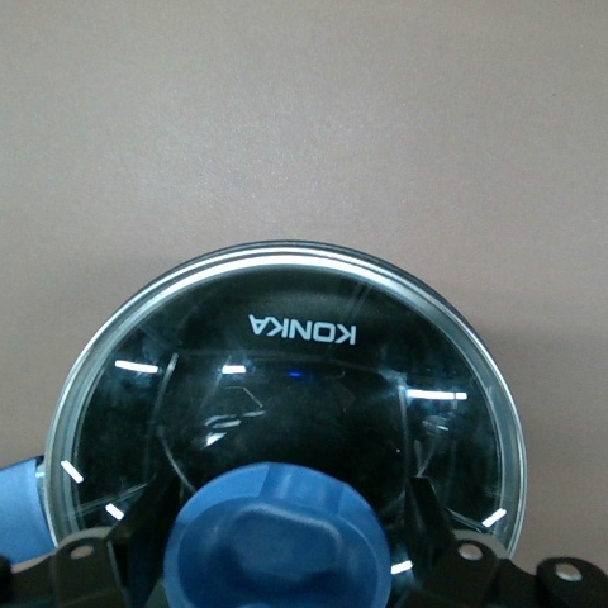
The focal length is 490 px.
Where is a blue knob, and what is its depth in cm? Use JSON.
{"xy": [283, 538], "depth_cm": 12.8}
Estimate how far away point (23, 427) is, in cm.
26.3
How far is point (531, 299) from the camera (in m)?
0.259
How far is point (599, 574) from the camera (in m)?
0.101
